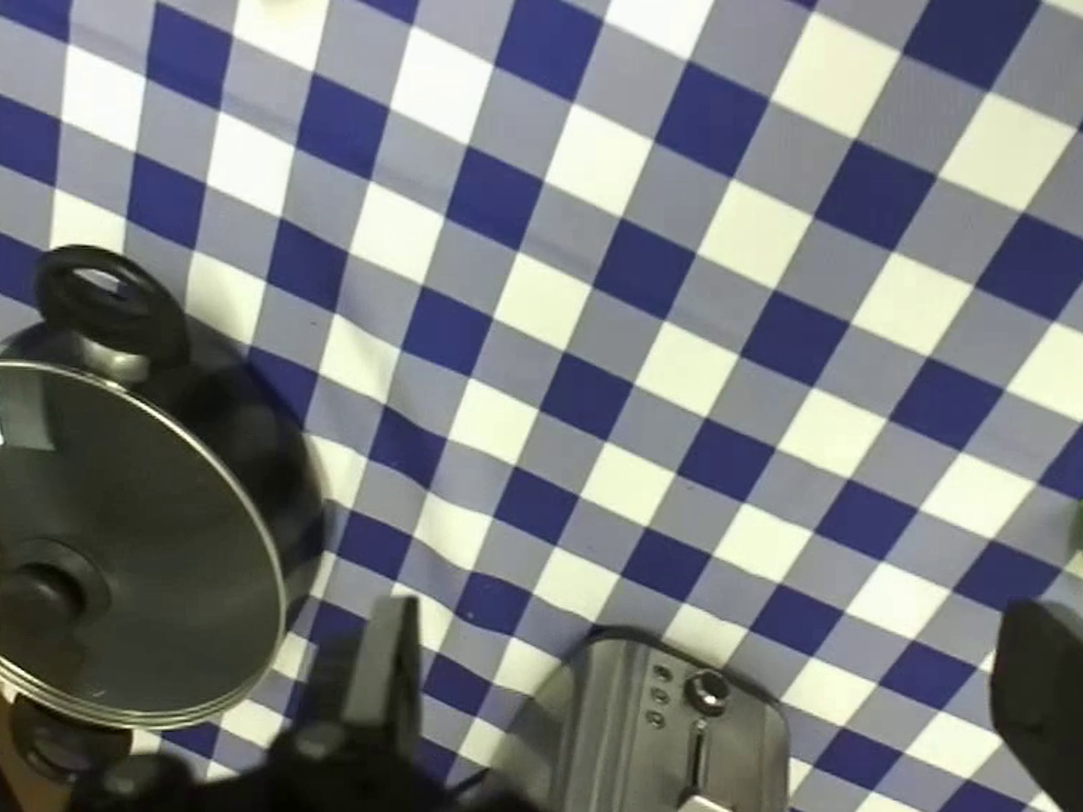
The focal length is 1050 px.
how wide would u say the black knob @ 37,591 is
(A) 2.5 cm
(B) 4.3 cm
B
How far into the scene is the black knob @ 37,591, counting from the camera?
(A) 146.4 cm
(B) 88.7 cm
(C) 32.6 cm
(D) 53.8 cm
D
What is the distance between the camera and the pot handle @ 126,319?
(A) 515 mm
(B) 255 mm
A
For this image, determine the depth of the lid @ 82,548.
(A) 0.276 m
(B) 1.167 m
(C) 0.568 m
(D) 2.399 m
C
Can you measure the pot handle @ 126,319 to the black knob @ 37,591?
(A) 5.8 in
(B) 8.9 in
A
